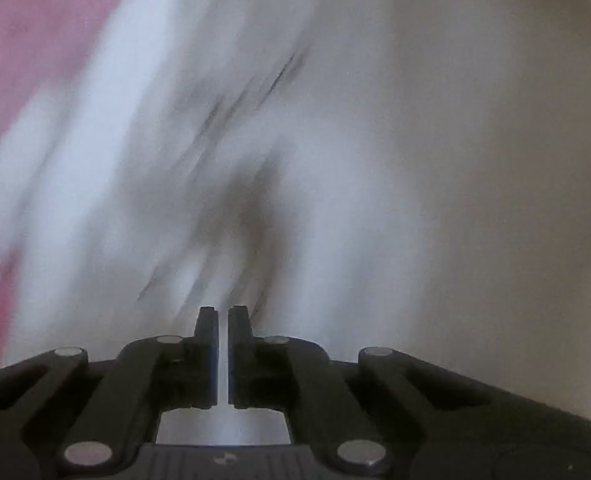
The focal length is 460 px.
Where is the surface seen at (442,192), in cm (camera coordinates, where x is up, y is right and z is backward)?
(1.5, 4.8, -14.8)

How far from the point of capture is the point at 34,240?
11.86 inches

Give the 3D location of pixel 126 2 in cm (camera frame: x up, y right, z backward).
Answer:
(18.9, -13.0, -32.4)

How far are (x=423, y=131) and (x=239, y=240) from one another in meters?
0.091

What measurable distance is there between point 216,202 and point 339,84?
0.078 metres

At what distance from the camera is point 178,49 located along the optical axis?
0.317 meters

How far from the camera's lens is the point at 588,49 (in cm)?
11.4

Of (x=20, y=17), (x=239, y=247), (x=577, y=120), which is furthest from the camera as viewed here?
(x=20, y=17)

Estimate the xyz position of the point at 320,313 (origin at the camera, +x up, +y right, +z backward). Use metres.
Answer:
(-0.026, 0.009, -0.167)

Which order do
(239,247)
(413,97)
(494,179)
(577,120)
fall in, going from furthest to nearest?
(239,247) > (413,97) > (494,179) > (577,120)

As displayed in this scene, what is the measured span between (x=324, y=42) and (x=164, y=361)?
18.4 centimetres

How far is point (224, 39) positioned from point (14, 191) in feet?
0.628

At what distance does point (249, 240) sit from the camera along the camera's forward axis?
19.9 cm

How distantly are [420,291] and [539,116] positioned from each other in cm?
6.6

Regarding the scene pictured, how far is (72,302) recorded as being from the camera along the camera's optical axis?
278 mm

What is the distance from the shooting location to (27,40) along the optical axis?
1.366 feet

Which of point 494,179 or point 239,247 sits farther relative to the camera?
point 239,247

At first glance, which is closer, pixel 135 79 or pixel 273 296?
pixel 273 296

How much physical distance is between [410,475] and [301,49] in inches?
8.61

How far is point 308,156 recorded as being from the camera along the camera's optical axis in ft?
0.620

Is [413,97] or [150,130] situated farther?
[150,130]

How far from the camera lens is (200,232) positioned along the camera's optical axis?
0.728ft

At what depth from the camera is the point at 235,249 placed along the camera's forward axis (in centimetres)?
20.4
